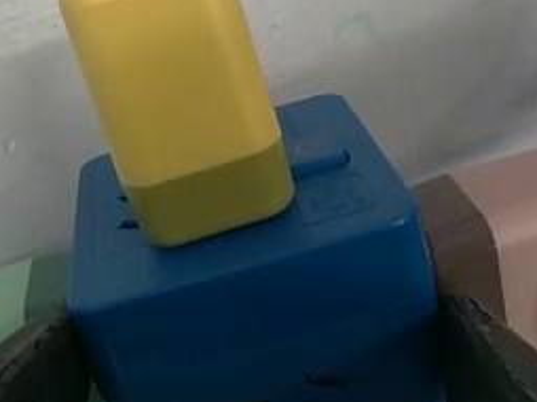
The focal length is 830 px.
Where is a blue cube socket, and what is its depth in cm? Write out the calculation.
Pixel: (263, 354)
Edge pixels: (97, 371), (429, 265)
Size in the image = √((429 - 97)² + (371 - 265)²) = 349 px
True size ≈ 5.6 cm
Depth = focal length · true size / size in the image = 830 · 5.6 / 349 = 13.3 cm
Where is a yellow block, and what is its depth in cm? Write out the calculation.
Pixel: (149, 3)
Edge pixels: (96, 107), (257, 56)
Size in the image = √((257 - 96)² + (107 - 56)²) = 169 px
True size ≈ 2.6 cm
Depth = focal length · true size / size in the image = 830 · 2.6 / 169 = 12.8 cm
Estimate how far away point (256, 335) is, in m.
0.131
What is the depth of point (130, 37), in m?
0.121
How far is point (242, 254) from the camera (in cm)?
12.9
